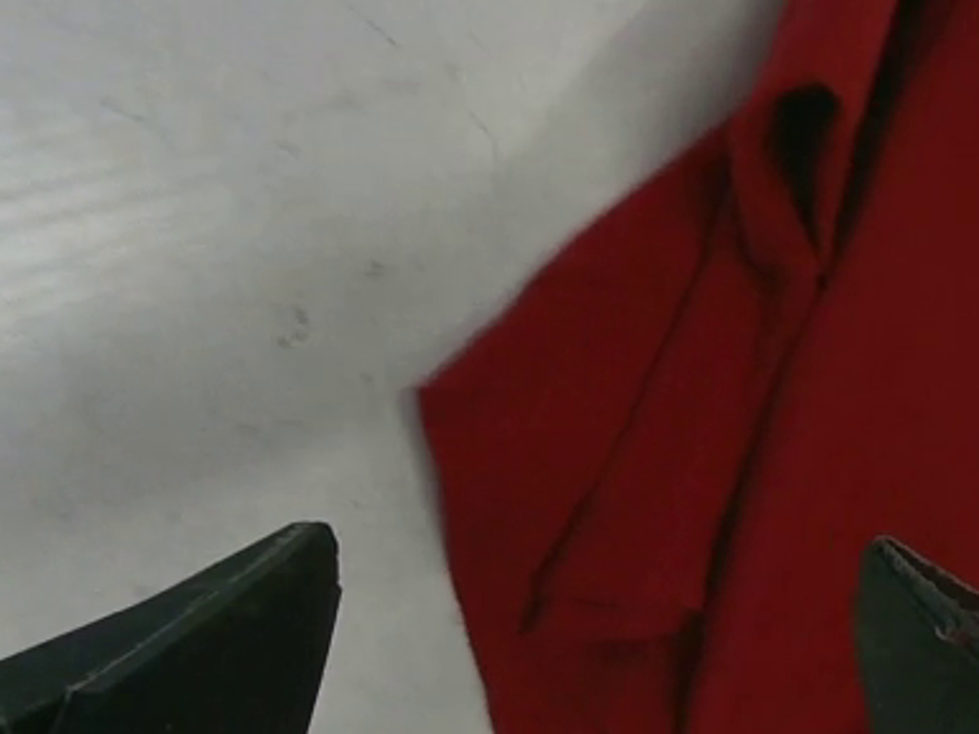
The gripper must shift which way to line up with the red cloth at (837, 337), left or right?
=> Right
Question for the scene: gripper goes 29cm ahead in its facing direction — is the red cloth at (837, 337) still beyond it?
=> No
